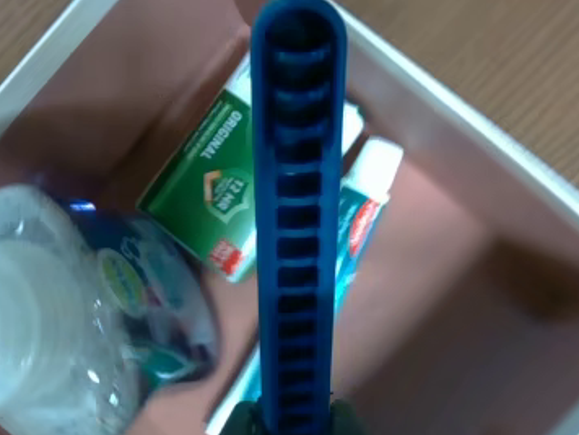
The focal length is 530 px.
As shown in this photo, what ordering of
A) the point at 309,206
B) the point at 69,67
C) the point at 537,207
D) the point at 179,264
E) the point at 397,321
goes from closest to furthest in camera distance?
the point at 309,206, the point at 537,207, the point at 69,67, the point at 179,264, the point at 397,321

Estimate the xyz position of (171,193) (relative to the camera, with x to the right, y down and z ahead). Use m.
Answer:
(-0.048, -0.010, 0.215)

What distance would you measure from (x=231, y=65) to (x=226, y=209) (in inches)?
2.94

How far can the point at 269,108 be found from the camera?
0.062 m

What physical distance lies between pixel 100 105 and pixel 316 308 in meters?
0.163

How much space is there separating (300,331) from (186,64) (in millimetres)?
180

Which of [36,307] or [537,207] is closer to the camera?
[36,307]

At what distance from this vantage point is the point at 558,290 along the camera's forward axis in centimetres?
20.8

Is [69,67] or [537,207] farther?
[69,67]

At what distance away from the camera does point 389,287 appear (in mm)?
228

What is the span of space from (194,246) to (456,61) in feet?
0.456

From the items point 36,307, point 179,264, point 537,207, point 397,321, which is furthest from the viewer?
point 397,321

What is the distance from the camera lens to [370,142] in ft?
0.719

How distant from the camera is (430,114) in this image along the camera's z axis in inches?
6.25

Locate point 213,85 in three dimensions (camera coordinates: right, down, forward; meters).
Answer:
(-0.035, -0.061, 0.247)

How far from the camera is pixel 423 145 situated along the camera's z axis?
0.193m

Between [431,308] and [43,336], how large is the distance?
0.517 feet

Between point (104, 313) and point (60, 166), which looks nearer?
point (104, 313)

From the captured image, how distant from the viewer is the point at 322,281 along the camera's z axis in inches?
2.72

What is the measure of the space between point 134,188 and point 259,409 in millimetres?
181

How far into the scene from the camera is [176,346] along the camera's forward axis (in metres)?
0.171

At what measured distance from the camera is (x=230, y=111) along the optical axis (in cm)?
21.3

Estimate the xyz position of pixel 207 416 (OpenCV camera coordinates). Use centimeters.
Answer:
(-3.7, 8.9, 23.3)
